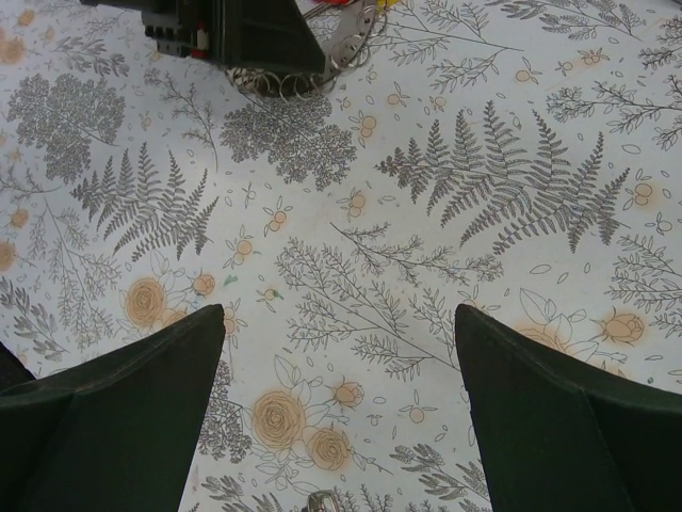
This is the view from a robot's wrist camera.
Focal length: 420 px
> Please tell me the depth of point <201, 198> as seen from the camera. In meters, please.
The range from the camera to point <201, 198> is 0.340 m.
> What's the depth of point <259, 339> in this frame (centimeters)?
Along the camera's viewing axis, point <259, 339> is 30.7 cm out.
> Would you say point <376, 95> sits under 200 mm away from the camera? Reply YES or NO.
NO.
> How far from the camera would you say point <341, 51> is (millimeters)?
The estimated depth of point <341, 51> from the camera is 322 mm.
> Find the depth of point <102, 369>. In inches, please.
The camera is separated from point <102, 369> by 3.4 in.
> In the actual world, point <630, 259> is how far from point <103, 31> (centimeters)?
The estimated distance from point <103, 31> to point <630, 259> is 48.6 cm.
